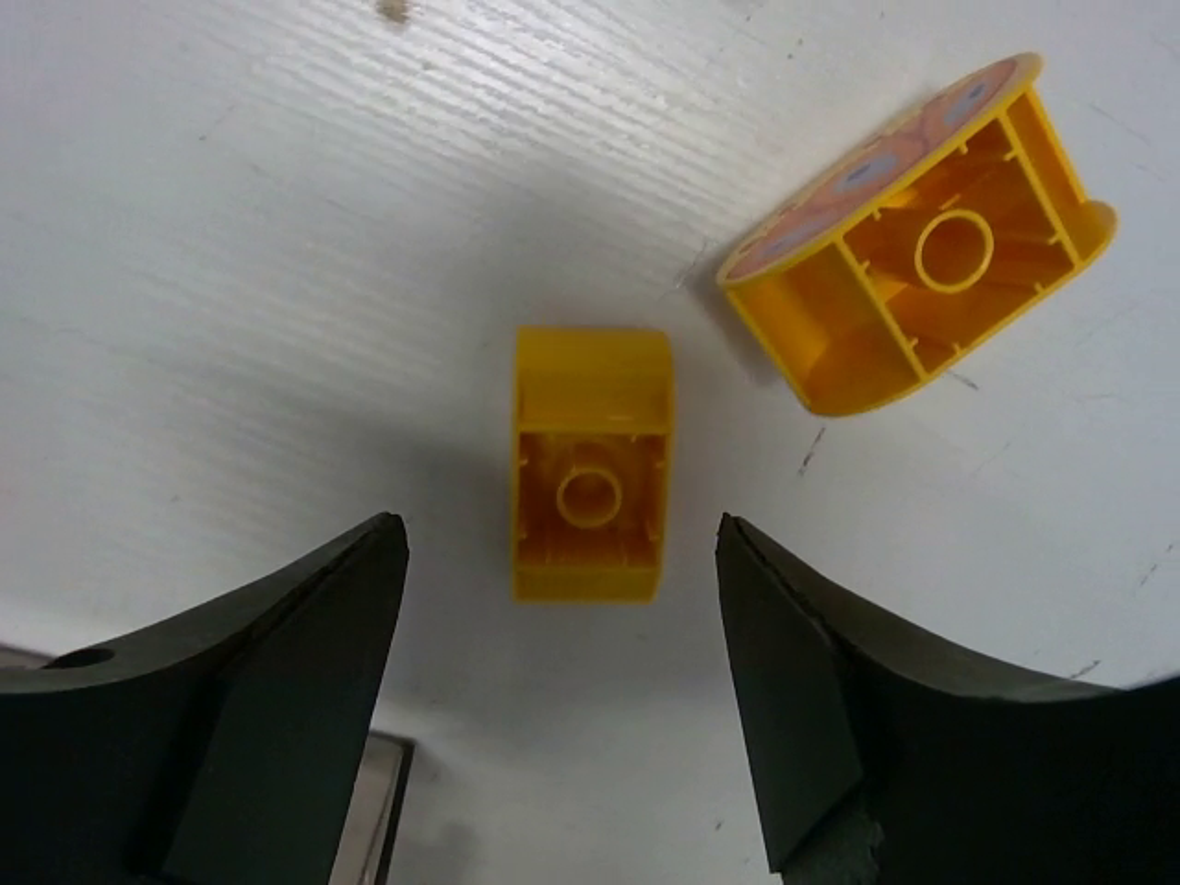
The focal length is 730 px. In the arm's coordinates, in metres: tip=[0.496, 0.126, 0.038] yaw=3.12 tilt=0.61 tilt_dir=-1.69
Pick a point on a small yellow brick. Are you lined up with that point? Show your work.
Small yellow brick: at (590, 461)
Going straight down, the gripper lands at: (559, 531)
Offset right in the picture ≈ 0.006 m
Offset up in the picture ≈ 0.015 m
Picture right, in the arm's axes = (cos(yaw), sin(yaw)) = (cos(3.12), sin(3.12)) = (-1.000, 0.022)
Picture up, in the arm's axes = (-sin(yaw), cos(yaw)) = (-0.022, -1.000)
Move = offset right · picture right + offset up · picture up = 0.006 · (-1.000, 0.022) + 0.015 · (-0.022, -1.000) = (-0.006, -0.015) m
New position = tip + move = (0.496, 0.126) + (-0.006, -0.015) = (0.490, 0.111) m
Distance to move = √((-0.006)² + (-0.015)²) = 0.016 m
Lined up (within 0.02 m)? 0.016 < 0.02, so yes
